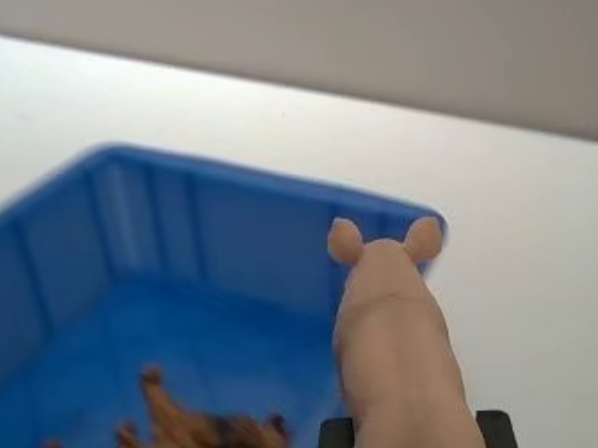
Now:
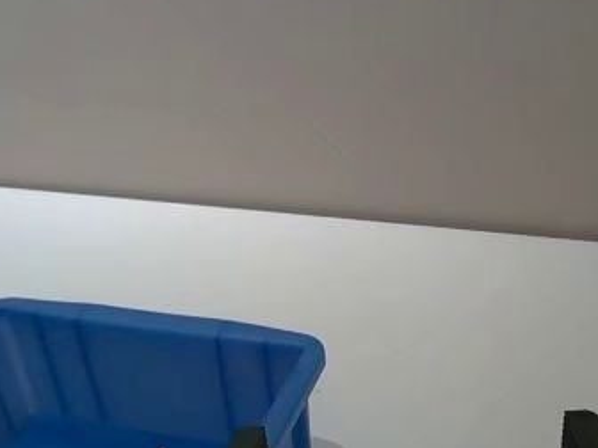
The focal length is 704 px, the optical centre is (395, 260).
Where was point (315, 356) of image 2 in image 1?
[437, 231]
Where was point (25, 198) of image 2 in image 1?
[120, 64]
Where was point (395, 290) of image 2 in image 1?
[498, 189]
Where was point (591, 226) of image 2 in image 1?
out of view
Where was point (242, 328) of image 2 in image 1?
[361, 195]
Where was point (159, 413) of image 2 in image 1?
[261, 278]
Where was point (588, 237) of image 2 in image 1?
out of view
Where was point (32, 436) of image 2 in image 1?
[133, 288]
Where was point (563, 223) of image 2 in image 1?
out of view
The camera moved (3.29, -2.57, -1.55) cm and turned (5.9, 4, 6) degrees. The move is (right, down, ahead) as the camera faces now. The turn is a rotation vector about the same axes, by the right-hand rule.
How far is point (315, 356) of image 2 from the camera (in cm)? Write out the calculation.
Same point in image 1: (437, 231)
Lens distortion: small
Without the rotation = (437, 231) rotated by (-5.9, -4, -6) degrees = (388, 302)
Parallax in x = 388 - 315 = 73 px
Pixels from centre = 388 - 395 = -7 px
Depth = (focal length × move right - pixels from centre × move ahead) / parallax = (704 × 3.29 - (-7) × (-1.55)) / 73 = (2316.16 - 10.85) / 73 = 2305.31 / 73 = 31.6 cm
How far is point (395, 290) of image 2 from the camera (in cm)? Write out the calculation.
Same point in image 1: (498, 189)
Lens distortion: small
Without the rotation = (498, 189) rotated by (-5.9, -4, -6) degrees = (444, 254)
Parallax in x = 444 - 395 = 49 px
Pixels from centre = 444 - 395 = 49 px
Depth = (focal length × move right - pixels from centre × move ahead) / parallax = (704 × 3.29 - 49 × (-1.55)) / 49 = (2316.16 - (-75.95)) / 49 = 2392.11 / 49 = 48.8 cm
